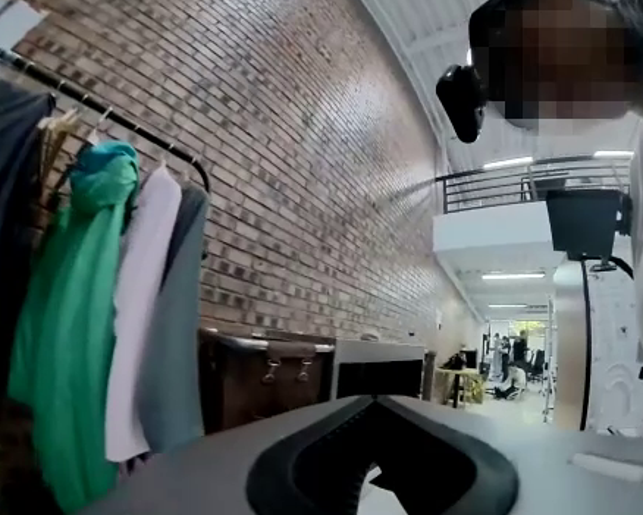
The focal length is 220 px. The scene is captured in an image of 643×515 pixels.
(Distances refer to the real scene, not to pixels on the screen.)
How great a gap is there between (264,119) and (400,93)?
267.7 cm

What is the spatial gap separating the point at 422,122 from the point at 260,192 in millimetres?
3656

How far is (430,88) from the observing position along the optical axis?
316.2cm

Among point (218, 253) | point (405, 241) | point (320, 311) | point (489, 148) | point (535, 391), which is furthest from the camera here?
point (489, 148)

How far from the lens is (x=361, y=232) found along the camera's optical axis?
5.414 ft

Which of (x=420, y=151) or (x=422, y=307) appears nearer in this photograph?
(x=422, y=307)

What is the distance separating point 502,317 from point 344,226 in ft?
15.532

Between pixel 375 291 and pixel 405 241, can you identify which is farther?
pixel 405 241

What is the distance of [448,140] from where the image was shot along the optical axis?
420.7 cm

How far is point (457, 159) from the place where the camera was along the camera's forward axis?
15.040ft

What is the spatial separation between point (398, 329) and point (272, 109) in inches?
77.19

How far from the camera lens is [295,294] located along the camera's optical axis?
44.96 inches

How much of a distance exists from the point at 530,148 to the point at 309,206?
5.691 m

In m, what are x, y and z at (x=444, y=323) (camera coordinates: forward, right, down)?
(3.141, 1.988, 1.065)

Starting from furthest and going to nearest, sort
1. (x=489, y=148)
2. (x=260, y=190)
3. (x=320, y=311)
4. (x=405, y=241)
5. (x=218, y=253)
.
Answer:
(x=489, y=148) > (x=405, y=241) > (x=320, y=311) > (x=260, y=190) > (x=218, y=253)

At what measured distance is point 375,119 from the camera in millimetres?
2026

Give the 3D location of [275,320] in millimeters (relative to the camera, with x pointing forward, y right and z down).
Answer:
(1028, -224, 293)

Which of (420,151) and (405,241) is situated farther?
(420,151)

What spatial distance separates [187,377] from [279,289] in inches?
28.70

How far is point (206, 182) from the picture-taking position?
2.224 feet

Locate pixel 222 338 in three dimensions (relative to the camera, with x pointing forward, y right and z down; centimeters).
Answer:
(49.6, -23.9, 18.3)

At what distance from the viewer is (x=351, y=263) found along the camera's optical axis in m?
1.516

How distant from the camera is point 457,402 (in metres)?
2.687
